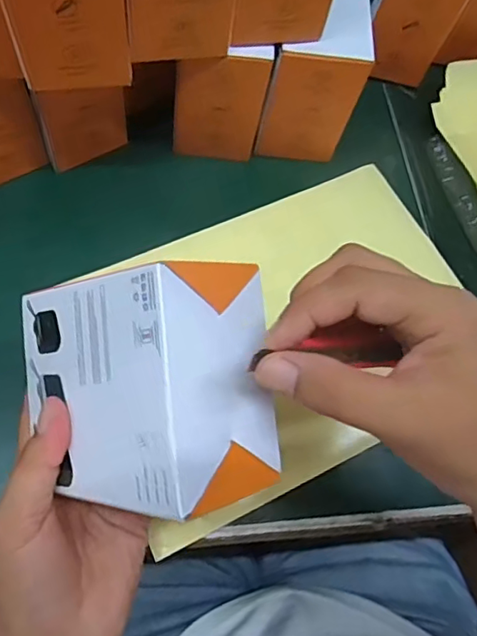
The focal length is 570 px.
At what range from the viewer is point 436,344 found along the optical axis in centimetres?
22.9

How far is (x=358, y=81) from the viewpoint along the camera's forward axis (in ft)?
1.255

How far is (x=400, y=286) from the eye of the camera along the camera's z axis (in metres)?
0.232

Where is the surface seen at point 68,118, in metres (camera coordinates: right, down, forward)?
(-0.123, -0.144, 0.390)

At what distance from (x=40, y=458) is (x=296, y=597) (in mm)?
284

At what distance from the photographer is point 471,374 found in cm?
22.5

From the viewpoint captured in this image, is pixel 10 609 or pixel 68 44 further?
pixel 68 44

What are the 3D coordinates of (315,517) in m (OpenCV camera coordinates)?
(0.048, 0.127, 0.384)

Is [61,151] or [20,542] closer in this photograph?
[20,542]

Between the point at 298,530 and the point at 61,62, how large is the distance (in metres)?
0.314

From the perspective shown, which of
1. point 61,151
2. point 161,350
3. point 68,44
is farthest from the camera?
point 61,151

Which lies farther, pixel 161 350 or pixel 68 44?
pixel 68 44

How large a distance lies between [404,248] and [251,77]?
0.591ft

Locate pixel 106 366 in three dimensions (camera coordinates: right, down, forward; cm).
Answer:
(-5.8, 2.1, 24.7)

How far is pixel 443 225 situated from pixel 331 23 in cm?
17.8

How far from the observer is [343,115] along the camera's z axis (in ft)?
1.365

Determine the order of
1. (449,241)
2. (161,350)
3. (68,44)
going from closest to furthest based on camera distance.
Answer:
(161,350), (68,44), (449,241)

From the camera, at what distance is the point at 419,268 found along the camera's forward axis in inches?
17.73

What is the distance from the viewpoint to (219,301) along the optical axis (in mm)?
245

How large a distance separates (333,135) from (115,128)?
17.0cm

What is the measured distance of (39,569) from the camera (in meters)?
0.260

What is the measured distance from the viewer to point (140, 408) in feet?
0.762

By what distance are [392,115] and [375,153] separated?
1.98 inches
